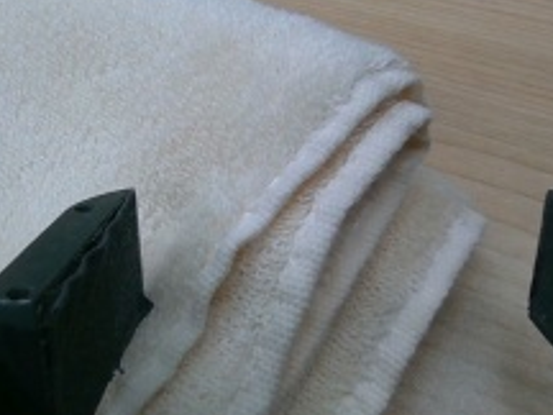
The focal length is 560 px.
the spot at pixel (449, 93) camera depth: 15.7 cm
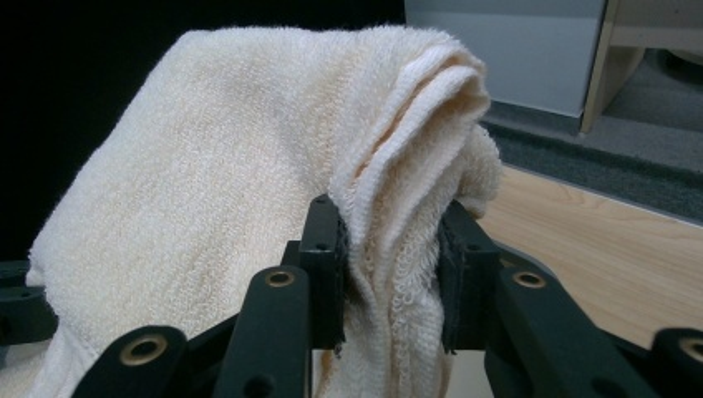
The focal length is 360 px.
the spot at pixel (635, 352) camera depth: 6.0 cm
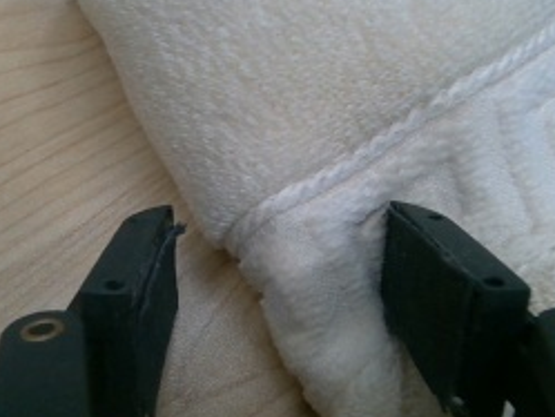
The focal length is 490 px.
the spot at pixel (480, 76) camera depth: 12.9 cm
